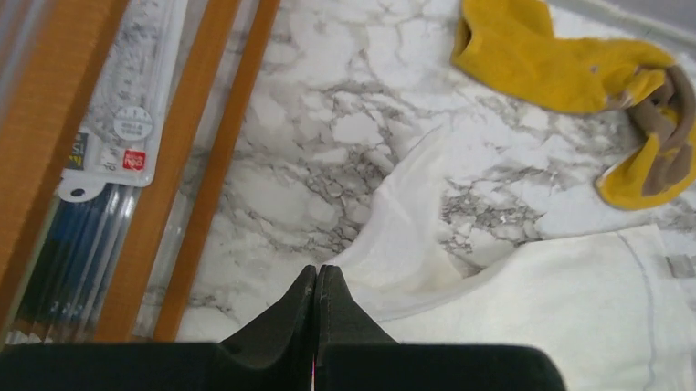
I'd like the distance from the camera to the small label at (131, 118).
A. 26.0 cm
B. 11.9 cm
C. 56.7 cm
A

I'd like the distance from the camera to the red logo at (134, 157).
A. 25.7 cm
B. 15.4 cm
A

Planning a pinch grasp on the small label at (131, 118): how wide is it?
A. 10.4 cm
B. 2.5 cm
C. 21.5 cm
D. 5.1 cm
B

